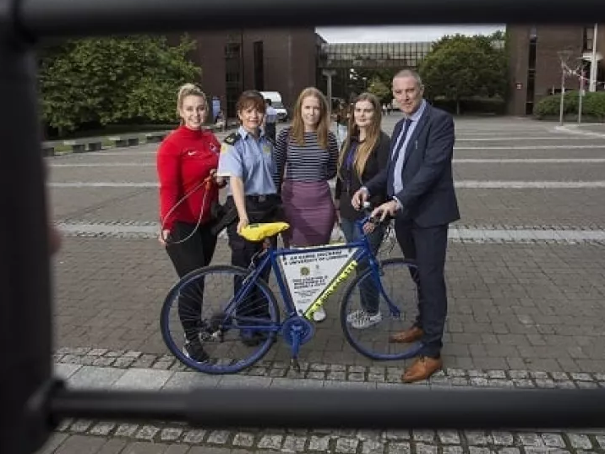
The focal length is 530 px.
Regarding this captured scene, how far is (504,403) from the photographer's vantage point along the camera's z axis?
0.59 m

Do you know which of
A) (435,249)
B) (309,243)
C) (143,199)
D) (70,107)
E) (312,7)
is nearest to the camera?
(312,7)

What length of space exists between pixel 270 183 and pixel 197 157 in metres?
0.57

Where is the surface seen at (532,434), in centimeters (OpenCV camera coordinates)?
(120, 108, 273)

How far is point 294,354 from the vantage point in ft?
11.8

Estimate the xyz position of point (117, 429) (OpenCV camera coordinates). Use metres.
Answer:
(-0.98, 1.08, 2.95)

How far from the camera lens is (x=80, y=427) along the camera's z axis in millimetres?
2959

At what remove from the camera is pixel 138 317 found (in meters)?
4.48

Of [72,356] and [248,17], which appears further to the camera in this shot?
[72,356]

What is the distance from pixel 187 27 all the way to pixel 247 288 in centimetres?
319

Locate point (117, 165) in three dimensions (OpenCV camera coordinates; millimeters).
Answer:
(-5005, -1698, 14647)

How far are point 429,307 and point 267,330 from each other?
111cm

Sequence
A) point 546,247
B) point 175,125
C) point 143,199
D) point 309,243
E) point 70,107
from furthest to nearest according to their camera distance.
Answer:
point 175,125 > point 70,107 > point 143,199 > point 546,247 > point 309,243

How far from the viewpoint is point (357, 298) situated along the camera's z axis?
3860 millimetres

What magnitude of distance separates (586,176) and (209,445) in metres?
10.7

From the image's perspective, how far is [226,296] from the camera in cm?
391

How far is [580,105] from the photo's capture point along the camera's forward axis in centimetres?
3155

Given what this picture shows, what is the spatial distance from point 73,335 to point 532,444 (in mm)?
3261

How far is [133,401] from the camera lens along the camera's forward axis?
26.3 inches

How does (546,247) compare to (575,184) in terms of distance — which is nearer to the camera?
(546,247)

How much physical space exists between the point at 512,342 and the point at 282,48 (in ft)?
148

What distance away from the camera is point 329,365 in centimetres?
363

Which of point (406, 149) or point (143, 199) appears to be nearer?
point (406, 149)
